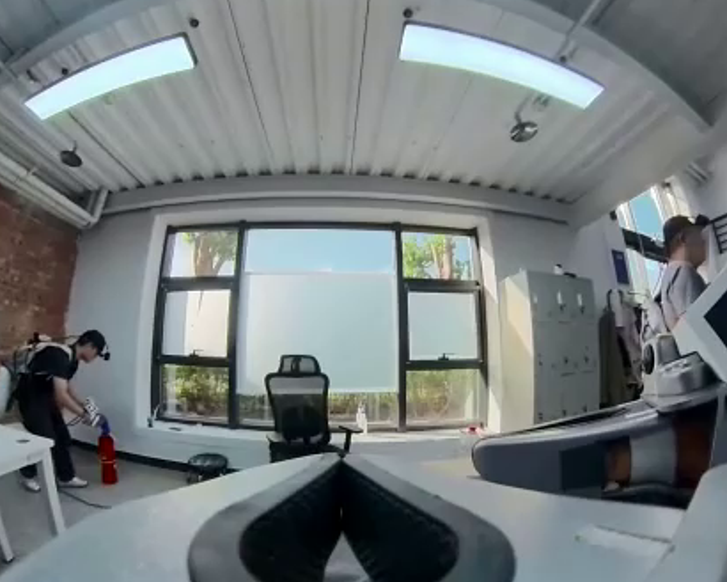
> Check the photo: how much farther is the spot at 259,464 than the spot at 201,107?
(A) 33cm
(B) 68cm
(A)
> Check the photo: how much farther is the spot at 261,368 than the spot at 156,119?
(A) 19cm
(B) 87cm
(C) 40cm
(B)
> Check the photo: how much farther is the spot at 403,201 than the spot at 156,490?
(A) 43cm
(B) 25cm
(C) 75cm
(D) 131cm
(D)
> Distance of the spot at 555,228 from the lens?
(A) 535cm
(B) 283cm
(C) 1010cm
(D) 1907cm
(B)
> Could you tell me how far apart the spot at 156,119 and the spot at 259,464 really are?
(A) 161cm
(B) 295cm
(B)
